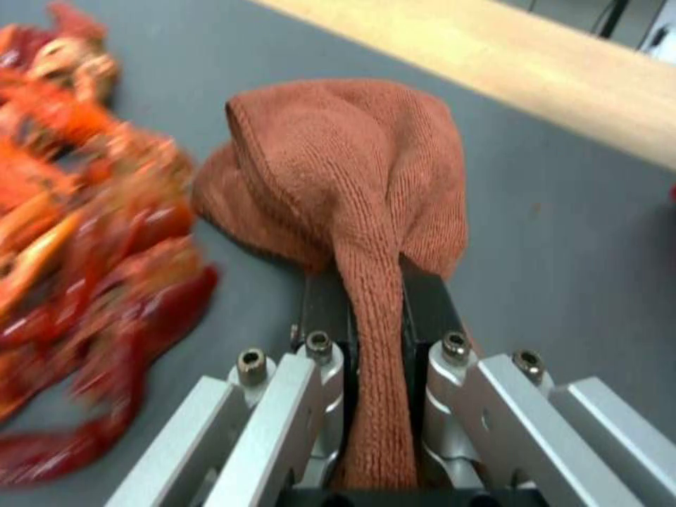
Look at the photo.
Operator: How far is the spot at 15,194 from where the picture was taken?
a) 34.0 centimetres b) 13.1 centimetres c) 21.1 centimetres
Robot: b) 13.1 centimetres
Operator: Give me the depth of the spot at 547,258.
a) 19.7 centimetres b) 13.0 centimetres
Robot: a) 19.7 centimetres
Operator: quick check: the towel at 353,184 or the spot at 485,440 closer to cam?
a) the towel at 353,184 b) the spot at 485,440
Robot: b) the spot at 485,440
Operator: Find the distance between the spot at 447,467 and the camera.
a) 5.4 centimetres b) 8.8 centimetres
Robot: b) 8.8 centimetres
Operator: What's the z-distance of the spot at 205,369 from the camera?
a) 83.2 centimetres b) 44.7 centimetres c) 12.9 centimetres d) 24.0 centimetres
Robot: c) 12.9 centimetres
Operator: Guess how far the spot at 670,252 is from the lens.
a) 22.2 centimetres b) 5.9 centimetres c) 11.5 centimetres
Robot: a) 22.2 centimetres
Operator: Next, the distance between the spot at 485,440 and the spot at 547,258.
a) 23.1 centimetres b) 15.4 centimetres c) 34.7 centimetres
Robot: b) 15.4 centimetres
